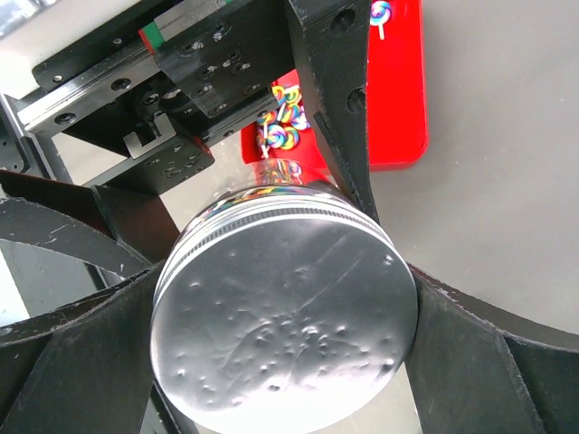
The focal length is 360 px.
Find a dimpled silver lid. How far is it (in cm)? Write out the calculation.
Pixel: (284, 323)
Edge pixels: (154, 311), (416, 311)
Size in the image = 416 - 154 = 262 px
Physical size ≈ 7.8 cm
Depth = focal length · physical size / size in the image = 360 · 7.8 / 262 = 10.7 cm
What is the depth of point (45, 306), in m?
0.49
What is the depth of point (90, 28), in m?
0.09
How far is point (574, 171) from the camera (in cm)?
34.3
